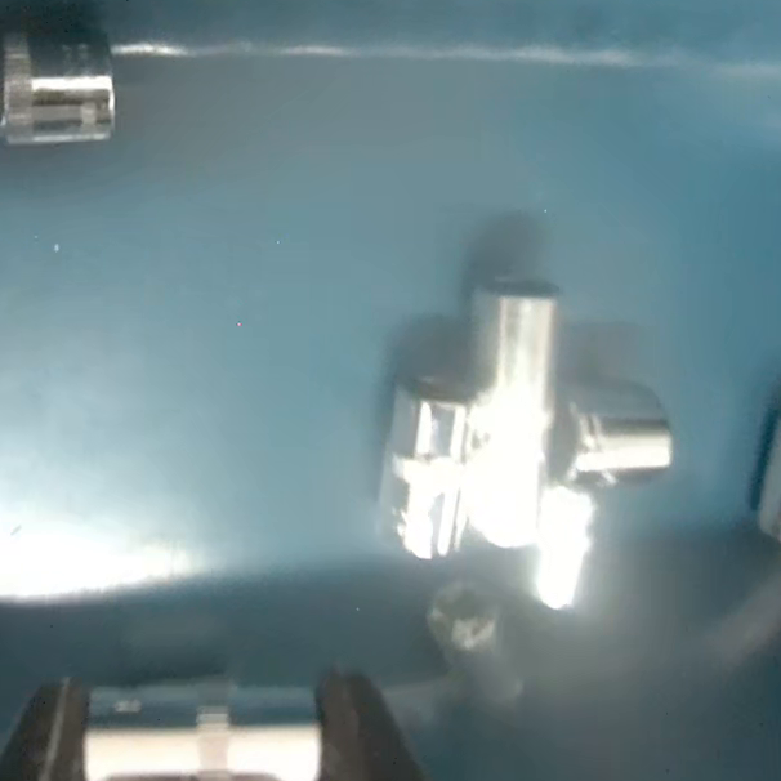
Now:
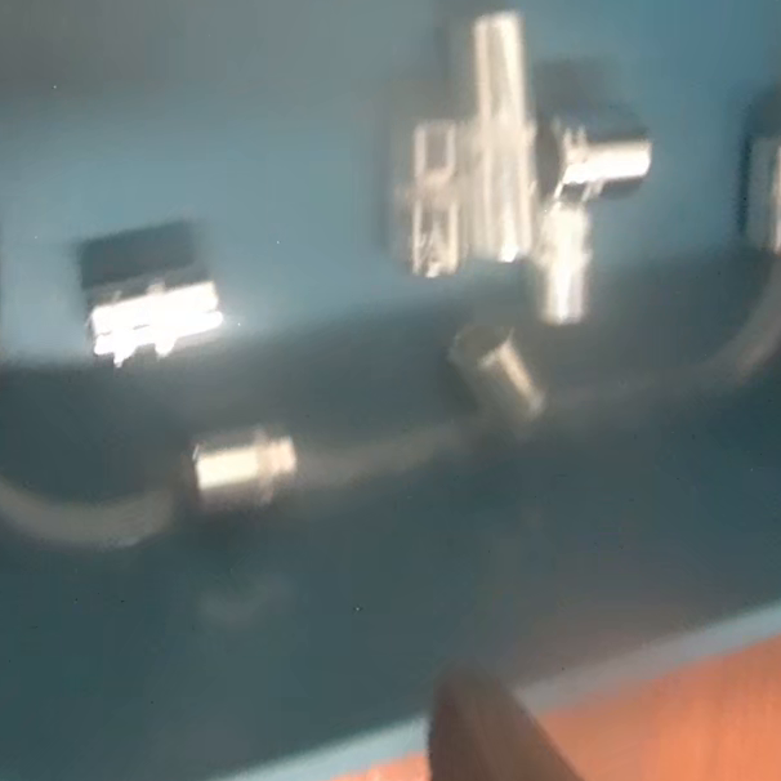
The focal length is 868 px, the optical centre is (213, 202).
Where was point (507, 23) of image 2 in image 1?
[537, 306]
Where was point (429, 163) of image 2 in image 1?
[433, 444]
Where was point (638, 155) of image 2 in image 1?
[658, 446]
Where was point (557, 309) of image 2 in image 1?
[552, 595]
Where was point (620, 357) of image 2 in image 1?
[607, 632]
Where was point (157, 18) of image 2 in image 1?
[160, 251]
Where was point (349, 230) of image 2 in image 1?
[339, 482]
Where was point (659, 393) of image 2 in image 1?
[642, 667]
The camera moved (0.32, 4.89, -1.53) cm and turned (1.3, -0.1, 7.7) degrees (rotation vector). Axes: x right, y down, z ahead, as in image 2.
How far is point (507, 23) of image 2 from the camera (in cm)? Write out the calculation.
Match in image 1: (537, 306)
Lens distortion: small, but non-square pixels can throw off triangulation
Depth by eye ≈ 18.1 cm
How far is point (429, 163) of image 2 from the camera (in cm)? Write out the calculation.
Match in image 1: (433, 444)
Lens distortion: small, but non-square pixels can throw off triangulation
Depth by eye ≈ 18.4 cm
